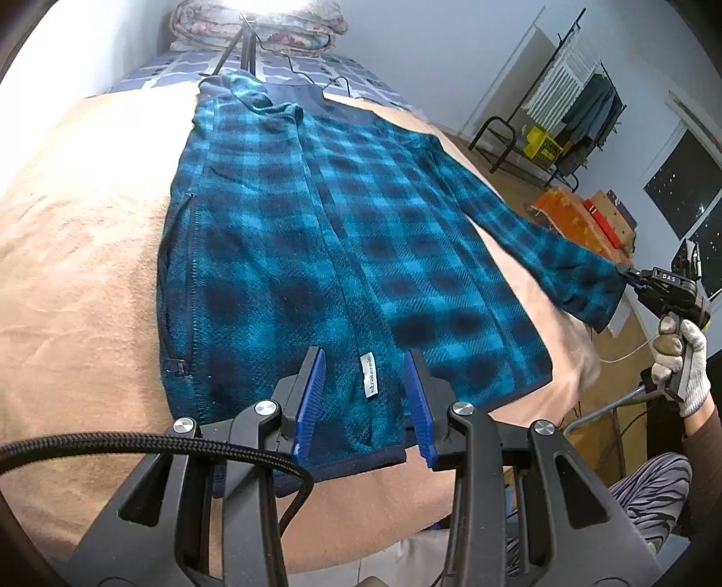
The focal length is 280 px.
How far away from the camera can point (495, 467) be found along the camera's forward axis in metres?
0.05

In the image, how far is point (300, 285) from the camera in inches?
7.85

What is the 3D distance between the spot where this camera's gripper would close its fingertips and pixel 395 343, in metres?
0.08

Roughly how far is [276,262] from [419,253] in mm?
152

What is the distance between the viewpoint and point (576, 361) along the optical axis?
317 mm

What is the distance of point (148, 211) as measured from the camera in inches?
8.00

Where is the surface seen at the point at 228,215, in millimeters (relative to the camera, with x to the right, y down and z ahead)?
(-112, -61, 209)

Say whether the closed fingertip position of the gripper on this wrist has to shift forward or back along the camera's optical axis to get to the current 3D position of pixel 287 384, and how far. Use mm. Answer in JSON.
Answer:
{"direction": "back", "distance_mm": 38}

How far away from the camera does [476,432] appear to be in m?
0.07

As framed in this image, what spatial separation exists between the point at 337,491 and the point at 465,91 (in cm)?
239.6

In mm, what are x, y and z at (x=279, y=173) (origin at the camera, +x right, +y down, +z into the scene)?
(-86, -119, 263)

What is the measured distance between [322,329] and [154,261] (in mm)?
154

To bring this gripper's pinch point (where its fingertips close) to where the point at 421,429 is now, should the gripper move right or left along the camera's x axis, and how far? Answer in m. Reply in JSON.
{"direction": "right", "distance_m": 0.020}

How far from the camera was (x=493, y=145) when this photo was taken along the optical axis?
207.4cm

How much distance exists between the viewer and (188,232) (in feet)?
0.59

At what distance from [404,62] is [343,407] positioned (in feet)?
6.62

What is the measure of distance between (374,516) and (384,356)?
4.62 inches

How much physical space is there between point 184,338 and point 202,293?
0.04 meters

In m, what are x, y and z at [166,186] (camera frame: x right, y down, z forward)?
(-0.207, -0.107, 0.227)

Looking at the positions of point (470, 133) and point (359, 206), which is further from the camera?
point (470, 133)

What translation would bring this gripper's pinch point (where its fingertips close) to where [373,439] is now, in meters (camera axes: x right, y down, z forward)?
(0.008, 0.062, 0.028)

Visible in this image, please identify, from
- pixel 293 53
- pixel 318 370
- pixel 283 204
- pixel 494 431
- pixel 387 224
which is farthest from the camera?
pixel 293 53

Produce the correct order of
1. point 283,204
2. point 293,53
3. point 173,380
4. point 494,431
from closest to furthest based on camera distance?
point 494,431 < point 173,380 < point 283,204 < point 293,53

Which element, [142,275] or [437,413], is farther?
[142,275]

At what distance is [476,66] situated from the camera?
4.802ft

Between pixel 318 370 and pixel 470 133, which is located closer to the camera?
pixel 318 370

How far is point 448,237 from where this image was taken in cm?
31.8
